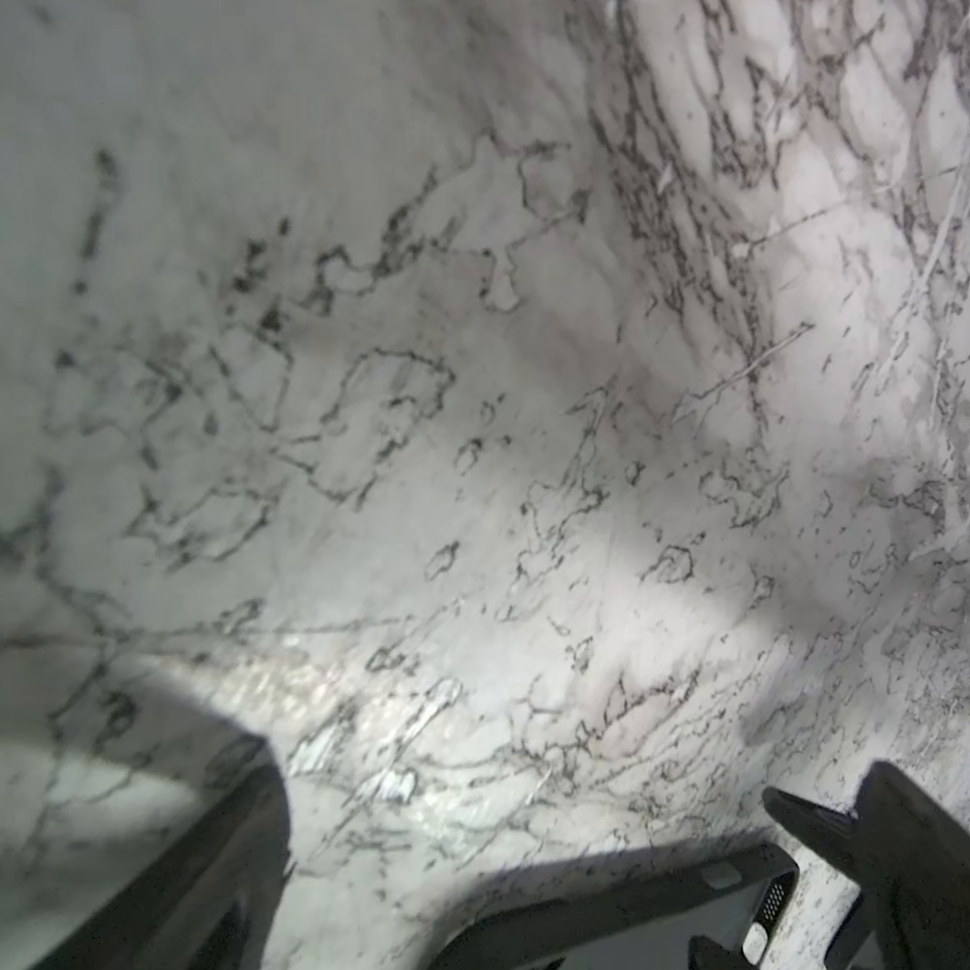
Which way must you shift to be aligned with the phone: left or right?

Right, that's it.

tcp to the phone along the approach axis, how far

0.9 inches more.

